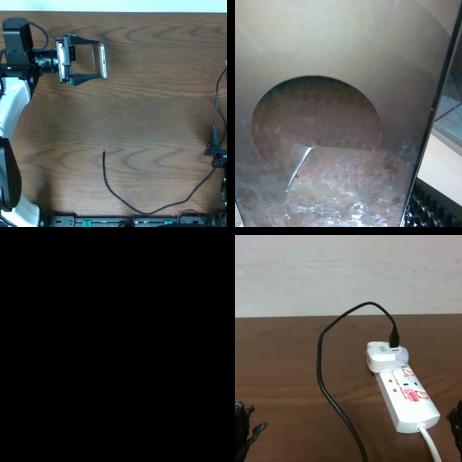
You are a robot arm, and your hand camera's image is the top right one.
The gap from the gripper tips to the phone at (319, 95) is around 0.04m.
